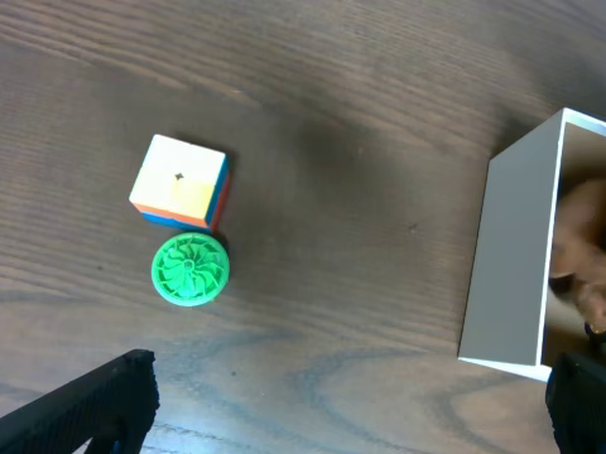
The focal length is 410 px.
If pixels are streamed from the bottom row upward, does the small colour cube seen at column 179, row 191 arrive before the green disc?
no
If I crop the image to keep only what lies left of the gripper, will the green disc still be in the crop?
yes
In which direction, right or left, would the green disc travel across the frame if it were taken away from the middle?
left
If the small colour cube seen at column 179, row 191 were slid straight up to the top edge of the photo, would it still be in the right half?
no
